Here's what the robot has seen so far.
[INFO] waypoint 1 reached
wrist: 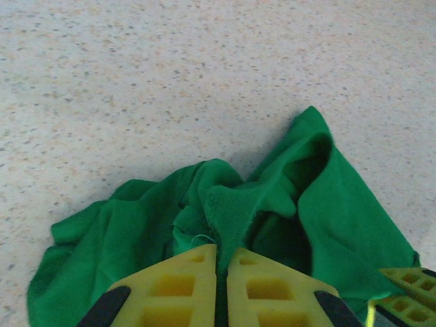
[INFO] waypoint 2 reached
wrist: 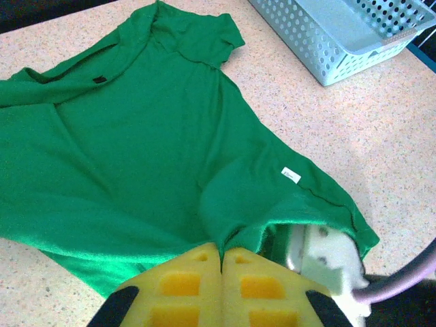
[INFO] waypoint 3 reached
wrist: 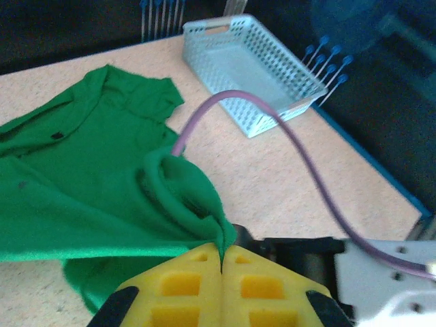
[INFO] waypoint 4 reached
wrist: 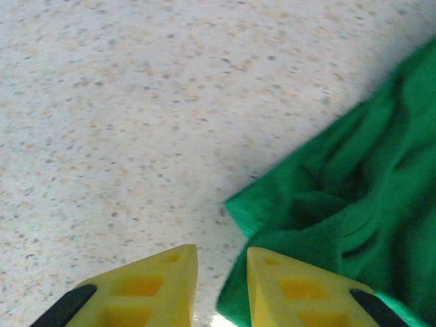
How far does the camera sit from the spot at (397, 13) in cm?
about 14.3 cm

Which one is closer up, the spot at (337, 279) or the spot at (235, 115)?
the spot at (337, 279)

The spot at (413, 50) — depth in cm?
about 14.3 cm

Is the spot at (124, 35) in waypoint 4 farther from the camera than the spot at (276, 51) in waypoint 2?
no

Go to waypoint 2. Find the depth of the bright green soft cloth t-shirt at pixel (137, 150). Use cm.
about 35.6 cm

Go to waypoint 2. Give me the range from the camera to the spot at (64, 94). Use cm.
about 36.9 cm

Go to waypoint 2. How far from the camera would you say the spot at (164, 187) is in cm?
about 34.0 cm

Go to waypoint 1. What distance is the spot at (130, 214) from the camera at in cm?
about 18.8 cm

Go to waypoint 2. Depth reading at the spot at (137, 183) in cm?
about 33.9 cm

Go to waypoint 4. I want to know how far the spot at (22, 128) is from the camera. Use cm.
about 16.2 cm

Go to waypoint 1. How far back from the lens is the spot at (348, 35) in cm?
about 31.1 cm

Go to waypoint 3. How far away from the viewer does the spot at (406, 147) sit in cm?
about 57.8 cm

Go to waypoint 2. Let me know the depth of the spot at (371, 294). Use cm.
about 13.4 cm

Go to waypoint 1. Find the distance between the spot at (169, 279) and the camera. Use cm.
about 7.1 cm

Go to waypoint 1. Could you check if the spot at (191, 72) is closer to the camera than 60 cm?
yes

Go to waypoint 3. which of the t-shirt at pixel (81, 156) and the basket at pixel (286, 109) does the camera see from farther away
the basket

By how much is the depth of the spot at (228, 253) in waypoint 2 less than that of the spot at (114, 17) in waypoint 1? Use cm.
13.6 cm

